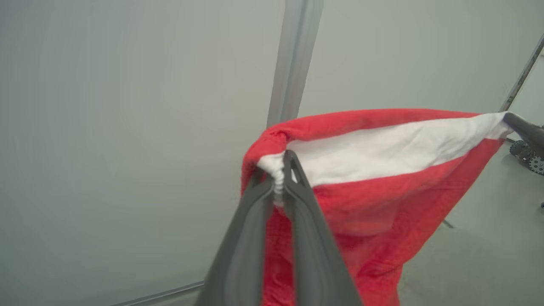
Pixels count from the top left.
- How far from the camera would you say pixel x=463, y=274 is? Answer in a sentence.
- Pixel x=463, y=274 has a depth from the camera of 0.392 m.
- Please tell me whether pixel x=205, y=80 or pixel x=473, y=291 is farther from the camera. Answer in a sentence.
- Comparing pixel x=205, y=80 with pixel x=473, y=291, the object at greater depth is pixel x=473, y=291.
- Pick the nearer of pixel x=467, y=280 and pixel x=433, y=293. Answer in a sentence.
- Checking pixel x=467, y=280 against pixel x=433, y=293, the one with less depth is pixel x=433, y=293.
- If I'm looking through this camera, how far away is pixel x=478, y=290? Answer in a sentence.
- The camera is separated from pixel x=478, y=290 by 0.362 m.
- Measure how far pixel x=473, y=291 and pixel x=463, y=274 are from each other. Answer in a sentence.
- The direct distance between pixel x=473, y=291 and pixel x=463, y=274 works out to 0.041 m.
